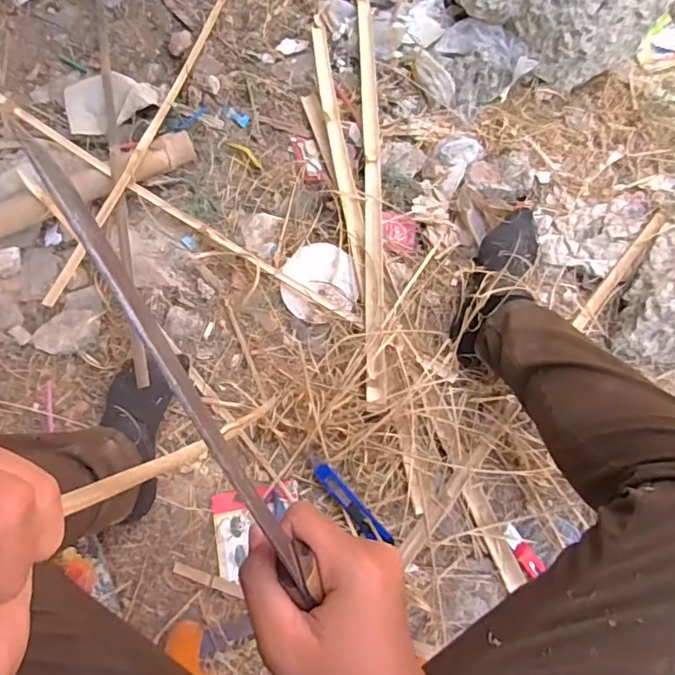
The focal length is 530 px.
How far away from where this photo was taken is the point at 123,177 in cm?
76.6

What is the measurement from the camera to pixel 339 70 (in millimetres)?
921

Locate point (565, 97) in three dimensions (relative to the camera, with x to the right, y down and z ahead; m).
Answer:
(0.399, -0.425, 0.934)

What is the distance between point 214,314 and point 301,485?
0.925 ft

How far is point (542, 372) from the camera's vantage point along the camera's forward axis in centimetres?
63.5

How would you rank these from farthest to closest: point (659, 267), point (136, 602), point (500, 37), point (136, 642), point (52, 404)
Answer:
1. point (500, 37)
2. point (659, 267)
3. point (52, 404)
4. point (136, 602)
5. point (136, 642)

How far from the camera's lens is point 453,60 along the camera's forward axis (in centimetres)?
91.7

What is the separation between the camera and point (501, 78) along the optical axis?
2.953 feet

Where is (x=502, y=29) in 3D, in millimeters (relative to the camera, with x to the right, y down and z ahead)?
(283, -533, 900)

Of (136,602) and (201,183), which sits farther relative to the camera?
(201,183)

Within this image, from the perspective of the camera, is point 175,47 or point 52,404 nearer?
point 52,404

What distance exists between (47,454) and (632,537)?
0.51 metres

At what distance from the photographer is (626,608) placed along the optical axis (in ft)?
1.29

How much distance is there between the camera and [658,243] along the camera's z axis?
83.5 centimetres

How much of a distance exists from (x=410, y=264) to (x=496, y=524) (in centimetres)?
39.0

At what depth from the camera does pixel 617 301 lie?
845 millimetres

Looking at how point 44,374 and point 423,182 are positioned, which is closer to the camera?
point 44,374

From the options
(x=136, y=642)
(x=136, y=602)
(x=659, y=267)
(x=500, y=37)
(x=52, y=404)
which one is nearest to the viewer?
(x=136, y=642)

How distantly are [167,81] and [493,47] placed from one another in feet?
1.90

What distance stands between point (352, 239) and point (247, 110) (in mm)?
304

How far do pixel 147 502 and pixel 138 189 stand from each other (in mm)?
454

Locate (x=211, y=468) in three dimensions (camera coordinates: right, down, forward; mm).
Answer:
(-174, 177, 719)

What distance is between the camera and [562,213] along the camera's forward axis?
885 mm
